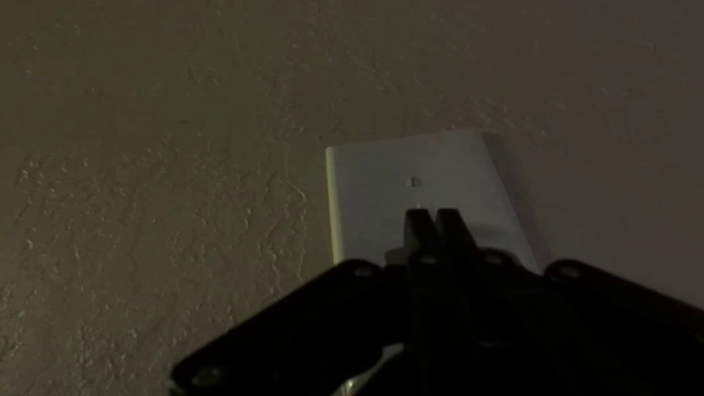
Please compare point (481, 126) and point (56, 22) and say which is nearer to the camera. -> point (481, 126)
Find the distance between point (659, 46) and the camera. [inches] -> 10.9 inches
Distance from camera to point (408, 102): does it exceed 6.3 inches? -> yes
What distance separates point (683, 240) from the camera (inches)? -> 7.5 inches
What's the as-the-crow-flies distance from point (659, 46) to point (56, 22) (inches)? -> 17.2 inches
